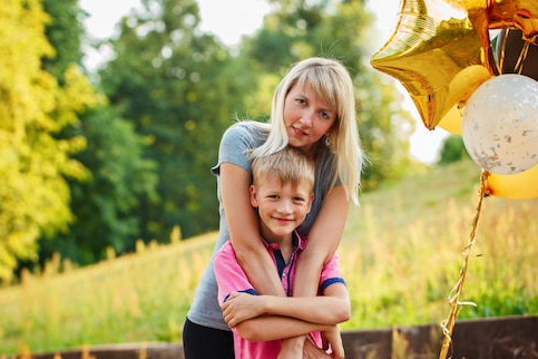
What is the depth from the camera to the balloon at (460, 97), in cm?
247.9
